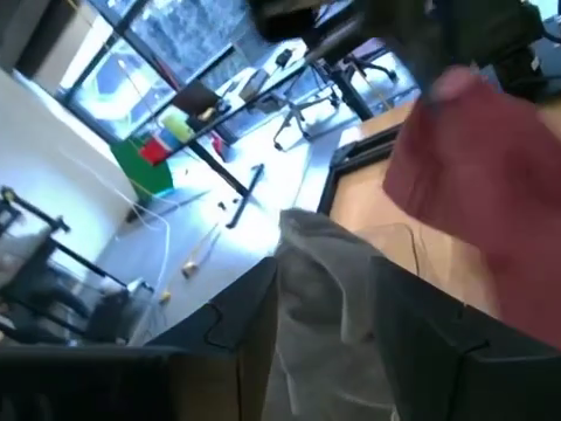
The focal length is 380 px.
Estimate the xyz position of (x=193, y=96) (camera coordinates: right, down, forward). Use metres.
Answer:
(-0.609, -0.797, 2.666)

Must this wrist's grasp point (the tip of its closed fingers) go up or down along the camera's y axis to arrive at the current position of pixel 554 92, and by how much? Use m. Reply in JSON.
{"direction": "up", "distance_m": 0.191}

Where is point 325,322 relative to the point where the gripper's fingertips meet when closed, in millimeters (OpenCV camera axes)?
(29, 81, 234)

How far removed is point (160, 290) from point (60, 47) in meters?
2.554

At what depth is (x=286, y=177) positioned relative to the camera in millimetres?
3127

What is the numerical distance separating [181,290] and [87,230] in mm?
2040

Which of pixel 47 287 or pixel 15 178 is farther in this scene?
pixel 15 178

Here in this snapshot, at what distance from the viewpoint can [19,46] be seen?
340.0 centimetres

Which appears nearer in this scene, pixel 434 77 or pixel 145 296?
pixel 434 77

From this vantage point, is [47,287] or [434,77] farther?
[47,287]

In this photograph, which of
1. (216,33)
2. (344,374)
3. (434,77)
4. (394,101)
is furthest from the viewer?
(216,33)

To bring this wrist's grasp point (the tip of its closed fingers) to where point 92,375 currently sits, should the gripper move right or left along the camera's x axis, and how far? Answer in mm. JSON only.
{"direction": "left", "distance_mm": 29}

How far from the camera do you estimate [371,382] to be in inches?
13.75

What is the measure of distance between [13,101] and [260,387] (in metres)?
4.762

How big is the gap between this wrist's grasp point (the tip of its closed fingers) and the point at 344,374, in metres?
0.258

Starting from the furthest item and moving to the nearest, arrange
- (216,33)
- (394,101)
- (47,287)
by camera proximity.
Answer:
(216,33) → (47,287) → (394,101)

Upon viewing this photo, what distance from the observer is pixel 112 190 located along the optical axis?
4687mm

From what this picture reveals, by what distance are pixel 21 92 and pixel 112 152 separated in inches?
43.65

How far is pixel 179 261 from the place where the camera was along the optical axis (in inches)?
134.85

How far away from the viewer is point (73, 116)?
13.990 feet

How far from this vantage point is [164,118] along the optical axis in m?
2.574

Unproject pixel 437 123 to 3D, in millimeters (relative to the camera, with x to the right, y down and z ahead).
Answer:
(79, -44, 190)

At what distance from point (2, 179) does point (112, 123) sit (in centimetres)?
123.0

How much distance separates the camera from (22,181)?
3.879 meters

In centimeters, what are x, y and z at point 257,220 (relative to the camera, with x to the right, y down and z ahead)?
(-17.7, 7.9, 295.8)

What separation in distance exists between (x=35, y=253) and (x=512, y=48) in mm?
3210

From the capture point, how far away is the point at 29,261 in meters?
2.811
